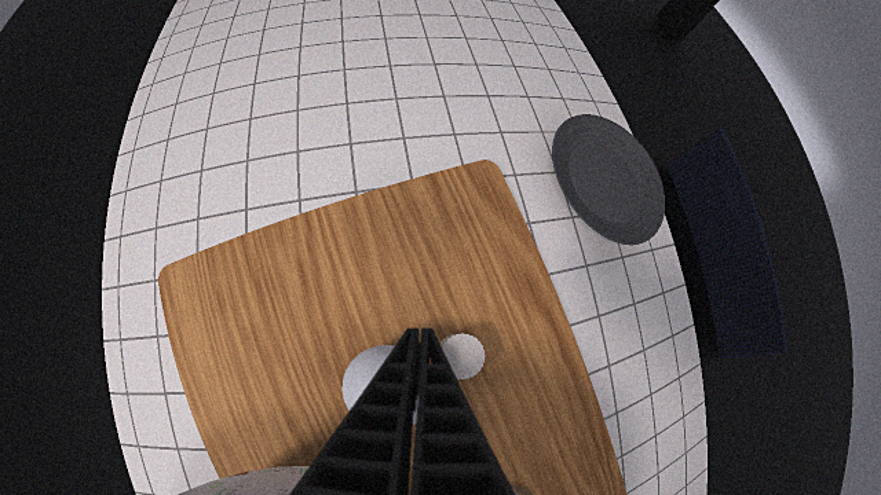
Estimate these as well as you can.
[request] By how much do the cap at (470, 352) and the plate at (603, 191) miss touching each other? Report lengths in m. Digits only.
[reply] 0.141
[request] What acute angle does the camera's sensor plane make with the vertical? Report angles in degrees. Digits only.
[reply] 71
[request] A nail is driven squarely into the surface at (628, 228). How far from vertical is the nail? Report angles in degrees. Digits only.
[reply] 28
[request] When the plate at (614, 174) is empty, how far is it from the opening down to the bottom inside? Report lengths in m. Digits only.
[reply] 0.014
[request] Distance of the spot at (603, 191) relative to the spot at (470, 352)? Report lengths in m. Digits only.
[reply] 0.211
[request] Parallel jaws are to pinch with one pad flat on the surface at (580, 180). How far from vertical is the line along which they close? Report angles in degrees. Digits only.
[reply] 1
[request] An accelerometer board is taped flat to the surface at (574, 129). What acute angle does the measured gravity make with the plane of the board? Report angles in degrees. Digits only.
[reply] 59
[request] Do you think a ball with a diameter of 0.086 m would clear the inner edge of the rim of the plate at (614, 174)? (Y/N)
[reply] Y.
